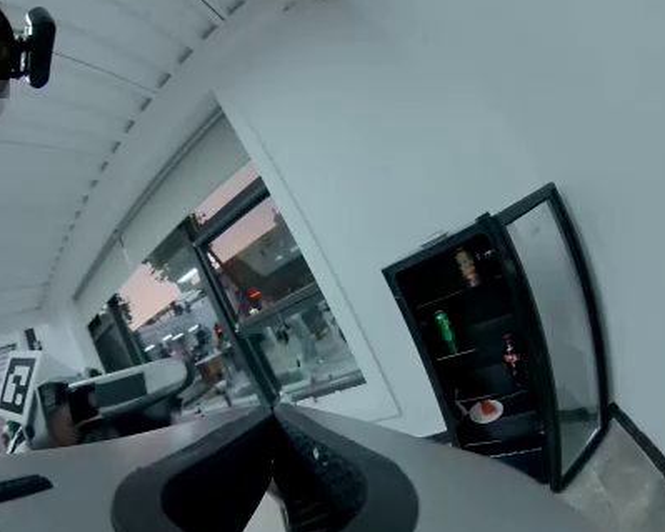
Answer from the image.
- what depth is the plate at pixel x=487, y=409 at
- 94.8 centimeters
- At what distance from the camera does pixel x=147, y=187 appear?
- 187.3 centimeters
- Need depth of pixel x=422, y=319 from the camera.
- 88.9 centimeters
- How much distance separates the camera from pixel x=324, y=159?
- 127.0 centimeters
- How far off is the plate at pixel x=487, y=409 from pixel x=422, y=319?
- 55.4 centimeters
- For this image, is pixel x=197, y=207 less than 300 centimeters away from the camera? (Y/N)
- Y
